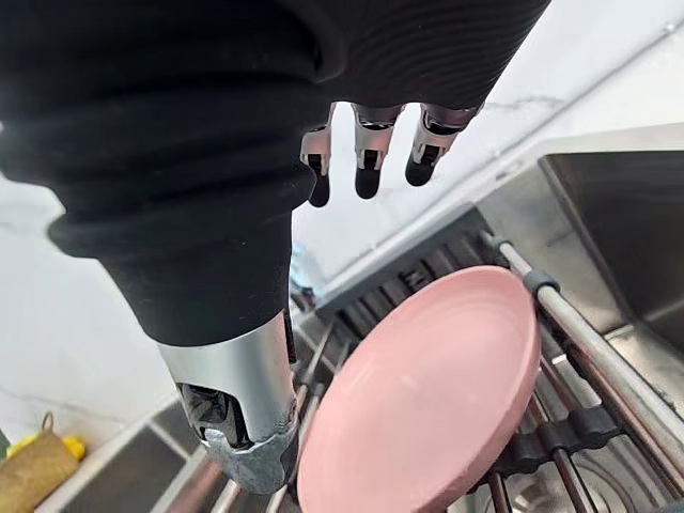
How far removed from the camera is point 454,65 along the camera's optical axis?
0.063m

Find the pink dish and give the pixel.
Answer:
(438, 395)

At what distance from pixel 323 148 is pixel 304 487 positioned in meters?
0.233

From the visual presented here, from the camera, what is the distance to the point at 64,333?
2.122 ft

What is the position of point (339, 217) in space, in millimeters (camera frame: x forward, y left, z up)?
(541, -10, 87)

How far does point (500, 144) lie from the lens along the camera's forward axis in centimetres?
46.7

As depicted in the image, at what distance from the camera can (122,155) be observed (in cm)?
4.2

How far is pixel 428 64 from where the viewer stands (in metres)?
0.062

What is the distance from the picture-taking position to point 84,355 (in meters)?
0.681

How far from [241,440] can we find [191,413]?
12 mm

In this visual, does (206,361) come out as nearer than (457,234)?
Yes

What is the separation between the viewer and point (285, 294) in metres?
0.068

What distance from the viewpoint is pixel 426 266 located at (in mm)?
373

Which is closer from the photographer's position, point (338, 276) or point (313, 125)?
point (313, 125)

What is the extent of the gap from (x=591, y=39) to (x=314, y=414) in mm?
559

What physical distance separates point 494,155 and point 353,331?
0.328 meters

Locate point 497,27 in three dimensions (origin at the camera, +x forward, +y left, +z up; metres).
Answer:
(0.057, -0.029, 0.043)

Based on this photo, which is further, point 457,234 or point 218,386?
point 457,234
